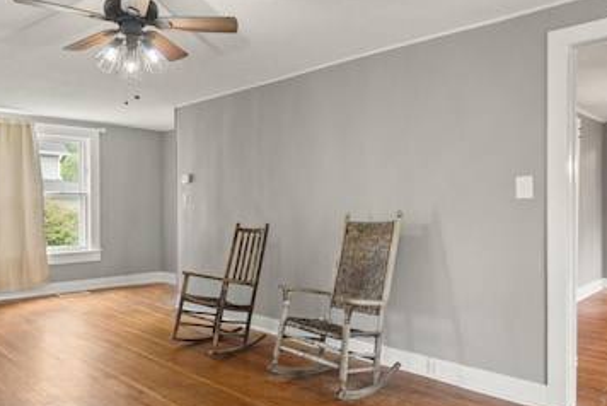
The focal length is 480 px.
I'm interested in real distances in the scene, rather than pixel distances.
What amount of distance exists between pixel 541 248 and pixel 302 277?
1.91 m

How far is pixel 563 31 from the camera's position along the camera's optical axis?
292cm

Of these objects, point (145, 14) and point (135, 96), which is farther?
point (135, 96)

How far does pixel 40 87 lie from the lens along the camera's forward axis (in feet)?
14.8

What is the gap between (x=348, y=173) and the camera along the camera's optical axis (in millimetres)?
3901

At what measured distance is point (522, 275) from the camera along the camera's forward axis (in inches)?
120

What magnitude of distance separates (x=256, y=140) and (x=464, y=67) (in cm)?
202

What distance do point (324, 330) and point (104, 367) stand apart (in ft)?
5.33

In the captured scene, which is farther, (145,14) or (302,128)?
(302,128)

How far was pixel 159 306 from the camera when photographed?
216 inches

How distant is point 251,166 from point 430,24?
2.12m

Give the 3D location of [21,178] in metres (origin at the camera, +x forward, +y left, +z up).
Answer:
(5.57, 3.46, 0.30)

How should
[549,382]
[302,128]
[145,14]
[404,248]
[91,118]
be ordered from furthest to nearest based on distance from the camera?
[91,118]
[302,128]
[404,248]
[549,382]
[145,14]

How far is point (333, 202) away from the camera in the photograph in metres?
4.00

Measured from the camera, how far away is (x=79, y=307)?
5.25 meters

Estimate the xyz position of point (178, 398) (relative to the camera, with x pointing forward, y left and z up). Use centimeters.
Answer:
(287, 77, -119)

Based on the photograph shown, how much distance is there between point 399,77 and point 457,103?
0.49m

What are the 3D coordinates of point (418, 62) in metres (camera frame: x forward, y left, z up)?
(3.51, -0.79, 0.99)

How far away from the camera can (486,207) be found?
3.21 m

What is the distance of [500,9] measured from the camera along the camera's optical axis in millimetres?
3002

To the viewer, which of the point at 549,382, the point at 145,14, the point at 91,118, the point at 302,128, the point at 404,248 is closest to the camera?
the point at 145,14

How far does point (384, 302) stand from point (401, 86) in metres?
1.55

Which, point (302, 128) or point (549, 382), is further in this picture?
point (302, 128)
